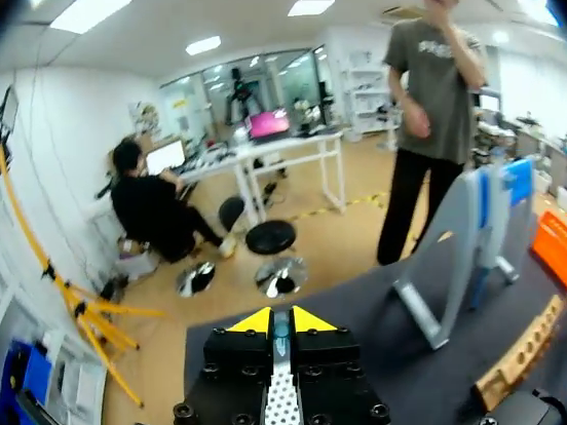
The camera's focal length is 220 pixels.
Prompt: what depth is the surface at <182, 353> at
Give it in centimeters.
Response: 104.5cm.

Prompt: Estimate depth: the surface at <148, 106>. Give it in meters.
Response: Maybe 3.471m.

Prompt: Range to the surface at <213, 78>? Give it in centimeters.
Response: That's 450.1cm.

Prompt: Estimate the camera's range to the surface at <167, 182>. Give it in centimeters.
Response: That's 120.1cm.

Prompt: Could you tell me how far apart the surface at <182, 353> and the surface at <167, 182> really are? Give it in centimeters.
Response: Looks like 108.2cm.

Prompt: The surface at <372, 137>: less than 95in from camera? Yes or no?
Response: no

